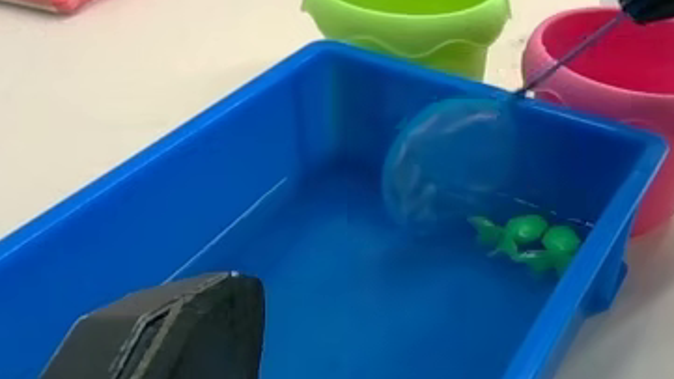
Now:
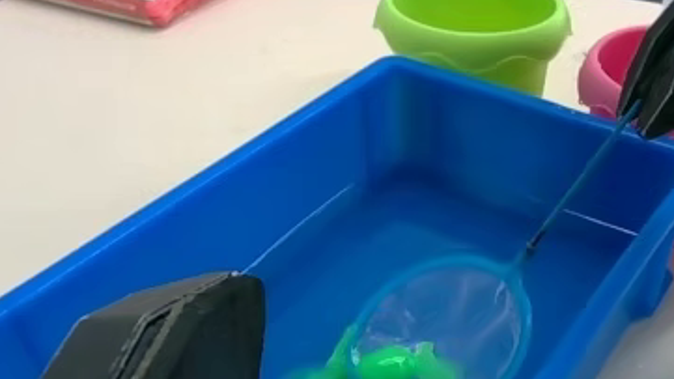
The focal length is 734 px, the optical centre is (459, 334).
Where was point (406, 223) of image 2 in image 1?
[344, 218]
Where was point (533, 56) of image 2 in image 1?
[472, 40]
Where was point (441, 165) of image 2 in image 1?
[379, 156]
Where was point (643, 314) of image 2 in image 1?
[598, 309]
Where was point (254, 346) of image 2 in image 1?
on the gripper
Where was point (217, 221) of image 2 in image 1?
[136, 221]
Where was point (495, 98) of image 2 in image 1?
[435, 83]
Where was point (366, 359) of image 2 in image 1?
moved
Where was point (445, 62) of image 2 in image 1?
[379, 47]
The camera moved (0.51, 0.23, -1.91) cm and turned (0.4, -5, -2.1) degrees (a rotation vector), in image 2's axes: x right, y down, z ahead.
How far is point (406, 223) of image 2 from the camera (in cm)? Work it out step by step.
Match in image 1: (344, 218)
Lens distortion: small
Without the rotation = (344, 218) rotated by (-0.4, 5, 2.1) degrees = (413, 221)
Parallax in x = 413 - 406 = 7 px, too small to triangulate
Depth ≈ 36.9 cm
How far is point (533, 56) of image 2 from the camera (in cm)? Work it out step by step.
Match in image 1: (472, 40)
Lens distortion: small
Without the rotation = (472, 40) rotated by (-0.4, 5, 2.1) degrees = (547, 46)
Parallax in x = 547 - 533 = 14 px
Pixels from centre = 547 - 459 = 88 px
Depth = (focal length · move right - pixels from centre · move ahead) / parallax = (734 · 0.51 - 88 · (-1.91)) / 14 = (374.34 - (-168.08)) / 14 = 542.42 / 14 = 38.7 cm
